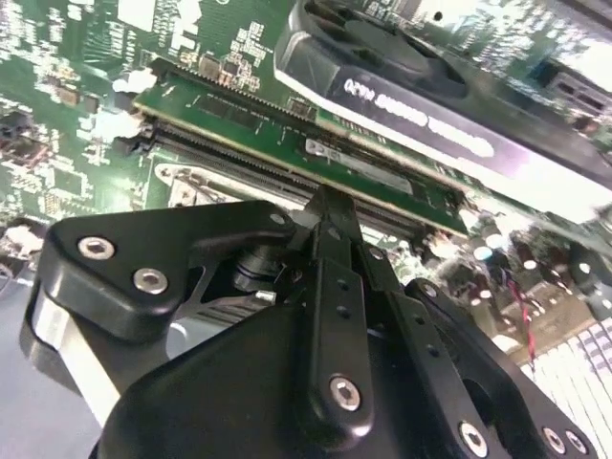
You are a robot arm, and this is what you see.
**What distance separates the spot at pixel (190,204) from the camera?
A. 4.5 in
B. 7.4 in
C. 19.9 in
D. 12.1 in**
B.

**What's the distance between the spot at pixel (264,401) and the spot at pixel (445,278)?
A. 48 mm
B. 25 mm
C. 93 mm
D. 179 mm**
D.

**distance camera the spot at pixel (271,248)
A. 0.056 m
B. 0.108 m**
B.

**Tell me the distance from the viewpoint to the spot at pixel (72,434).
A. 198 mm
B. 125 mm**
A.

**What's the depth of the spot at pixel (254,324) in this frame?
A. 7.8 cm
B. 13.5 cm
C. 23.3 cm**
A.

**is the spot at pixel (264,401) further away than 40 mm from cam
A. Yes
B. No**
A.

